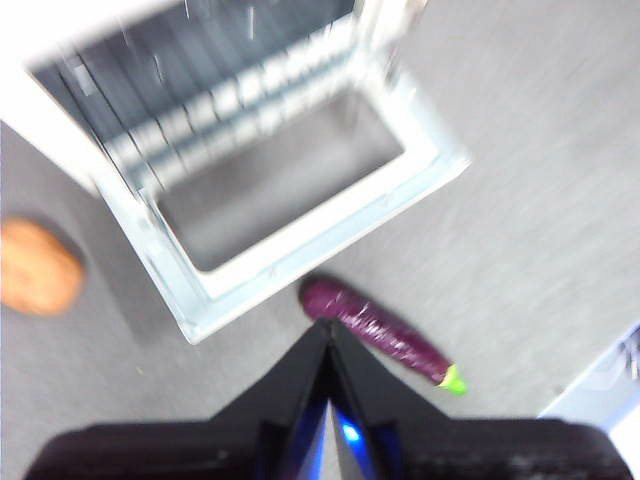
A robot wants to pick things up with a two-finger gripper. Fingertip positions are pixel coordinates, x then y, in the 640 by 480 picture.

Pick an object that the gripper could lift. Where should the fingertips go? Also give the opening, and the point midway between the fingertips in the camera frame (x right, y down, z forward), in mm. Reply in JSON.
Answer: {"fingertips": [[373, 363], [399, 308]], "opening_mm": 57, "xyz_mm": [55, 88, 423]}

